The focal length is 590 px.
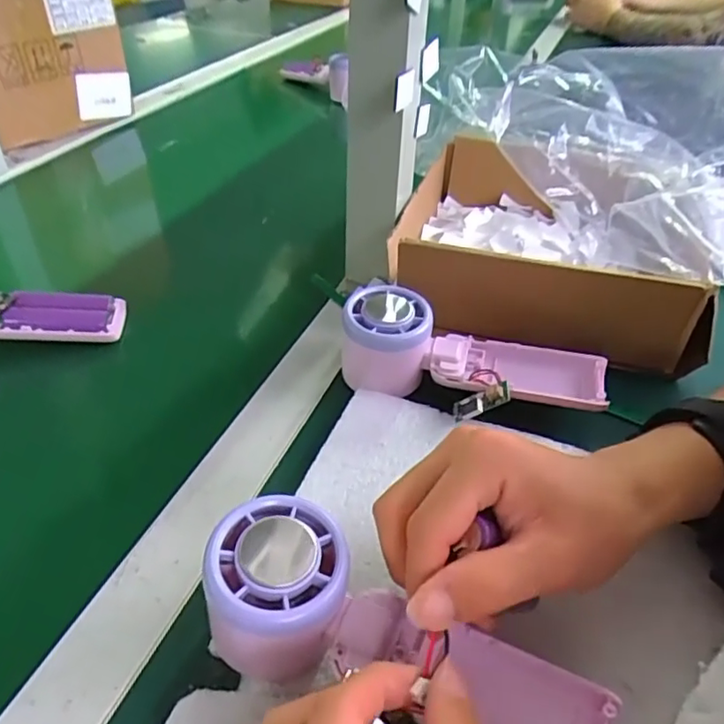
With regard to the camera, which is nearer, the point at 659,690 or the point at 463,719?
the point at 463,719

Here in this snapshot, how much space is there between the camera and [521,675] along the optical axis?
23.5 cm

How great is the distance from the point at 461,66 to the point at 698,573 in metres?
0.395

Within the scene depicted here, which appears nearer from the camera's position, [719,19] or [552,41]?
[719,19]

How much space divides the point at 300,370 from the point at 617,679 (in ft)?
0.825

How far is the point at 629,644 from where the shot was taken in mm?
265

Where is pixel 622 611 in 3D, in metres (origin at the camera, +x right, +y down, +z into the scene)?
(0.121, 0.116, 0.274)

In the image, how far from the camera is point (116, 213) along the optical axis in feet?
2.582

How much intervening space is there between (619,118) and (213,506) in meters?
0.414

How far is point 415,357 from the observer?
376mm

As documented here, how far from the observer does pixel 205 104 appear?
95.8 centimetres

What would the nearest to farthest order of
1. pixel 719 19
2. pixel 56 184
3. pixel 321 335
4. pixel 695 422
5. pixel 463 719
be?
pixel 463 719, pixel 695 422, pixel 321 335, pixel 56 184, pixel 719 19

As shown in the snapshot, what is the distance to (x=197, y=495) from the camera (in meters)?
0.326

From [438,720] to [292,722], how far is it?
0.048 meters

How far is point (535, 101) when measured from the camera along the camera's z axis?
0.483 meters

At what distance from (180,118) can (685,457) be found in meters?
0.942

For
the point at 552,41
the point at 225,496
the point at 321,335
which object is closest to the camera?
the point at 225,496

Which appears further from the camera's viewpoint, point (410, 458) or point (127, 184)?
point (127, 184)

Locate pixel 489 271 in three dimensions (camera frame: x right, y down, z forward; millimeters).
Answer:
(85, -60, 393)

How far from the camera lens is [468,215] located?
514mm

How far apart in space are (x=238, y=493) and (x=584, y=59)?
1.351 feet

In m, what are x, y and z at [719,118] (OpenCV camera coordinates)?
(0.252, -0.171, 0.417)

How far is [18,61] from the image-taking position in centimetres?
62.6
